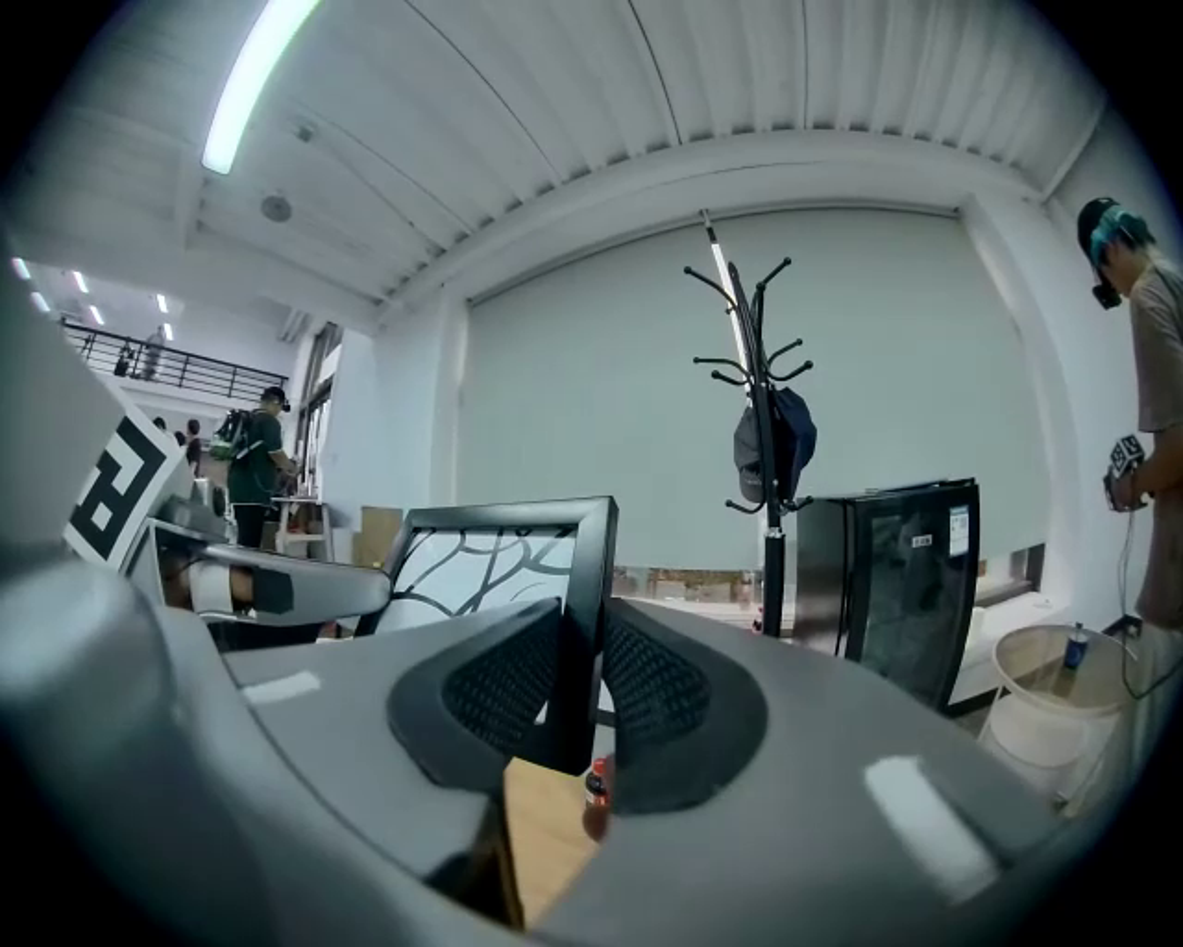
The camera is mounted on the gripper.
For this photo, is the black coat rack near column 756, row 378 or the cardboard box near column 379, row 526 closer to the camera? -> Of the black coat rack near column 756, row 378 and the cardboard box near column 379, row 526, the camera is closer to the black coat rack.
